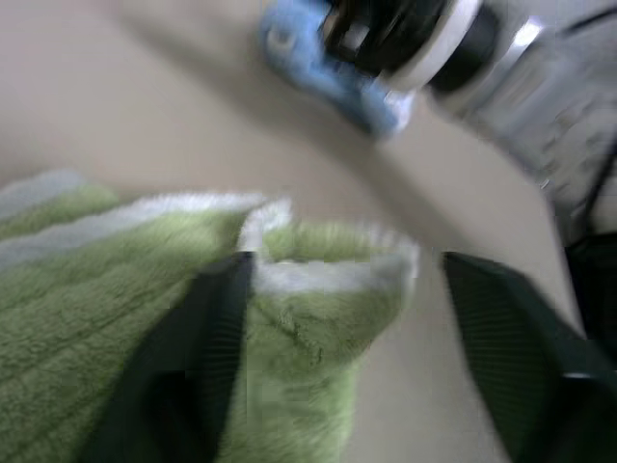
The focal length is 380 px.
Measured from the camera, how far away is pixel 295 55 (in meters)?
0.301

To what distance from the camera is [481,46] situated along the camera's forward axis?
0.156m

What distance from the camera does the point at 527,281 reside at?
78mm

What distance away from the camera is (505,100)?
17.5cm

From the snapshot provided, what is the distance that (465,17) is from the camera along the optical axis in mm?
142

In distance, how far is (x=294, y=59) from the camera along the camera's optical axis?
30.3cm

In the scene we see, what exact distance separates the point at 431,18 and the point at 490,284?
0.111 metres

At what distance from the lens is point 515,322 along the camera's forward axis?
2.83 inches

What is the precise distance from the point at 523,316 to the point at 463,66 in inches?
5.06

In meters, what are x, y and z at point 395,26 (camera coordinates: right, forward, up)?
(0.033, 0.145, 0.079)

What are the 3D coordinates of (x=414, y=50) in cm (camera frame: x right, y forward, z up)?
(4.2, 15.0, 7.2)

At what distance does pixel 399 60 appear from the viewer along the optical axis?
0.507ft

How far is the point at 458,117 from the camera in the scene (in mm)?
186

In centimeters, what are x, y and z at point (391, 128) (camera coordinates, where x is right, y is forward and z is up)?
(7.2, 33.0, 9.1)
